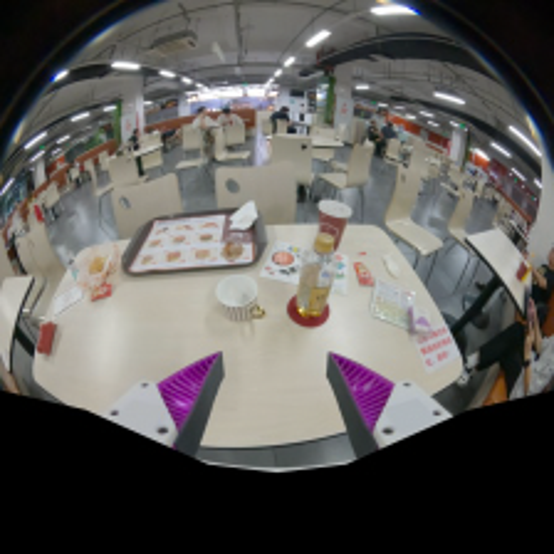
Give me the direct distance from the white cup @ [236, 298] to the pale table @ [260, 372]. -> The direct distance between the white cup @ [236, 298] and the pale table @ [260, 372] works out to 6.7 in.
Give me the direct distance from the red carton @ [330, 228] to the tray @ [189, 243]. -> The direct distance between the red carton @ [330, 228] and the tray @ [189, 243] works out to 15.6 in.
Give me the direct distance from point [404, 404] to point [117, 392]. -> The direct distance between point [404, 404] and point [117, 392] works out to 17.6 in.
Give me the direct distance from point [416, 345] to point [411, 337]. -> The direct distance between point [416, 345] and point [411, 337] works out to 0.9 in.
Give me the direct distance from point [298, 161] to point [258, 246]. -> The direct distance between point [298, 161] and point [258, 246] works out to 55.3 in.
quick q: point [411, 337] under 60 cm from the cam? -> yes
